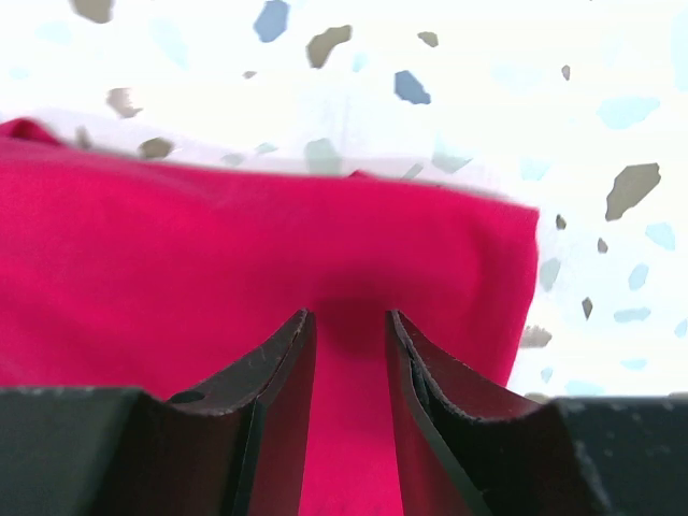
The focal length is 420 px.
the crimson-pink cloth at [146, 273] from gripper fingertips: 80 millimeters
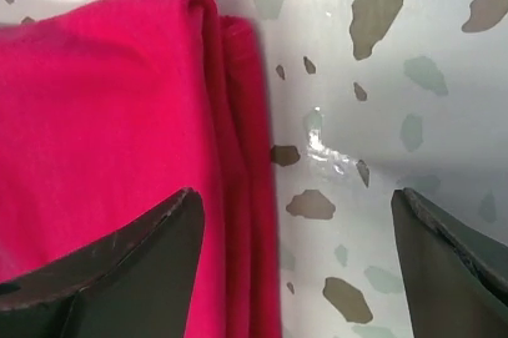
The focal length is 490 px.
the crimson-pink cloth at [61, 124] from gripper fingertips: 122 millimeters
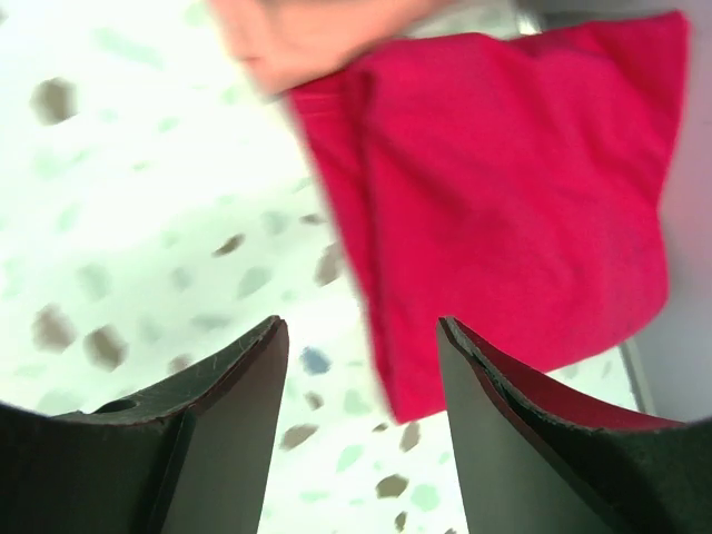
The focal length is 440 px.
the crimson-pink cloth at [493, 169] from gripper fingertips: 147 millimeters
